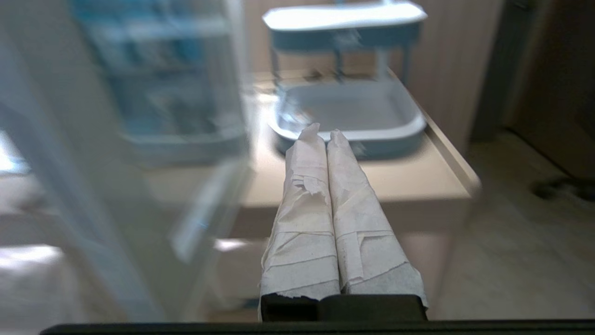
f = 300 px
Operator: Farther one, the open door at <92, 186> or pixel <565, 77>? Use a full sentence.
Robot: Comparing pixel <565, 77> and the open door at <92, 186>, the more distant object is pixel <565, 77>.
Operator: Looking at this photo, what's the depth of pixel <148, 292>? Use a full sentence.
Robot: The depth of pixel <148, 292> is 11.3 in.
Operator: Identify whichever of pixel <434, 207> and pixel <275, 21> lies farther from the camera. Use a full sentence.
Robot: Of pixel <434, 207> and pixel <275, 21>, the more distant from the viewpoint is pixel <275, 21>.
Operator: From the camera, how far is pixel <29, 278>? Use a full sentence.
Robot: The estimated depth of pixel <29, 278> from the camera is 35.1 in.
Operator: Pixel <546, 175> is how far from the camera? Use a full sentence.
Robot: The image puts pixel <546, 175> at a depth of 74.5 in.
Operator: Estimate, in the real 3D scene, the distance from pixel <24, 260> to the open door at <92, 186>. Use a full sentence.
Robot: Going straight from pixel <24, 260> to the open door at <92, 186> covers 38.9 in.
